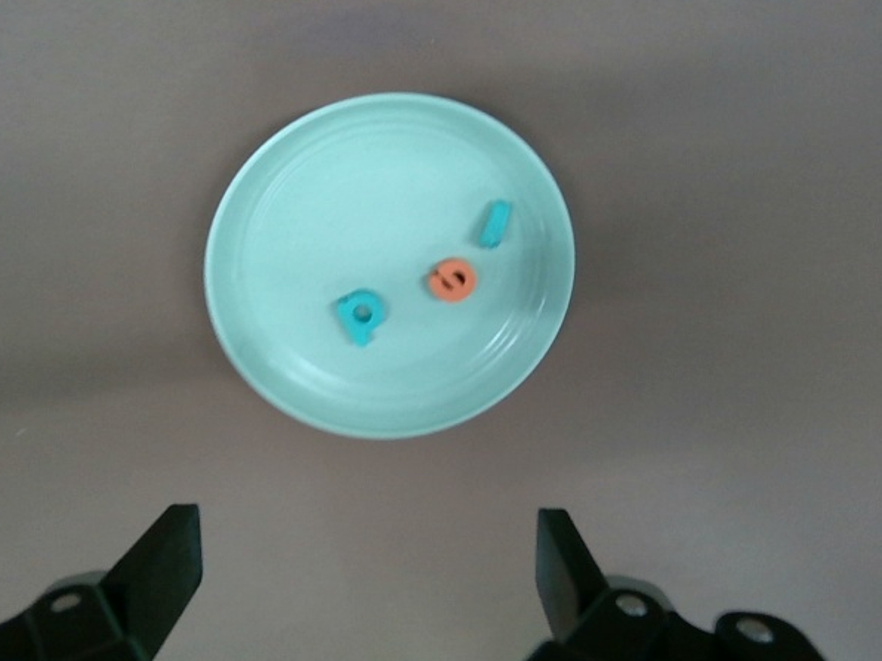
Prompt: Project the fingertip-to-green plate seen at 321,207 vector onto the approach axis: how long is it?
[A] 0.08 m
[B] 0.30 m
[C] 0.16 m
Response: [C] 0.16 m

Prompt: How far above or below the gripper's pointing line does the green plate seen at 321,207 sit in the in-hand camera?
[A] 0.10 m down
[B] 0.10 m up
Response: [B] 0.10 m up

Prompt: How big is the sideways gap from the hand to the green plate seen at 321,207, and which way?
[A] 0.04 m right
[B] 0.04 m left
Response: [B] 0.04 m left

